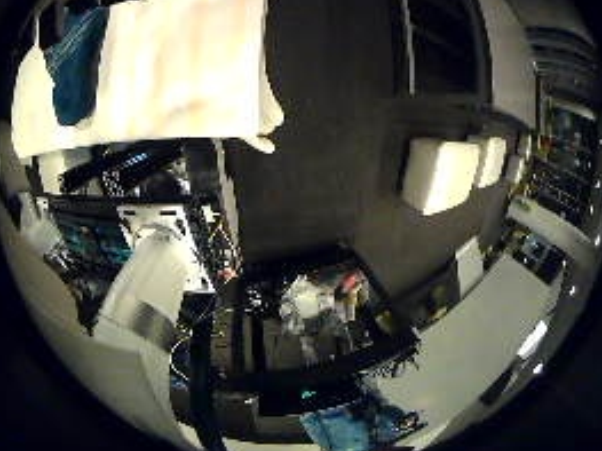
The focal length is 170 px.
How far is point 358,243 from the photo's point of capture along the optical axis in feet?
4.573

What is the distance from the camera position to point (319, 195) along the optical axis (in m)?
1.053

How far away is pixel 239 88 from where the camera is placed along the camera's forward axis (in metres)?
0.191

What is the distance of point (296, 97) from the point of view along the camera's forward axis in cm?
70.5

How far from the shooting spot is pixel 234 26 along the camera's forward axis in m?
0.127

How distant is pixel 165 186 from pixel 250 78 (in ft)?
1.846

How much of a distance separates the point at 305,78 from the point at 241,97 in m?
0.719

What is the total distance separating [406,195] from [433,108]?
0.743 metres

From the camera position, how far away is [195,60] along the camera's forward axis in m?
0.149

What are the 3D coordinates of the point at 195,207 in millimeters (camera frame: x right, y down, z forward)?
(-171, -19, 259)

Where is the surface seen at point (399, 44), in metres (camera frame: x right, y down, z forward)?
(0.662, -1.089, 0.575)

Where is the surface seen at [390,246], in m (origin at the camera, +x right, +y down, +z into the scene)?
(0.823, 0.237, 1.558)

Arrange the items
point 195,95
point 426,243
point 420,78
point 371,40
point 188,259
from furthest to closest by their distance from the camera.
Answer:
point 426,243
point 420,78
point 371,40
point 188,259
point 195,95

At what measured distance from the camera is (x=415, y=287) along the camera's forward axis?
2.433 meters

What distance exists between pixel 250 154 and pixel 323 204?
0.548 meters

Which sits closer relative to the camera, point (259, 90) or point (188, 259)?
point (259, 90)

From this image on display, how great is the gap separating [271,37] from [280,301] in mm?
1390

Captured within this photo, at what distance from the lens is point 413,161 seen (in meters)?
0.978

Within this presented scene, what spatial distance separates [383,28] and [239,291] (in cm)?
188.0

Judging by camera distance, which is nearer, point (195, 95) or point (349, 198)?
point (195, 95)

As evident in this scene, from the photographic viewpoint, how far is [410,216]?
1425 millimetres

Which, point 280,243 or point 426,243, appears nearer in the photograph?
point 280,243

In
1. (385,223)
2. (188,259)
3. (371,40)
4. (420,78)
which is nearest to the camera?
(188,259)
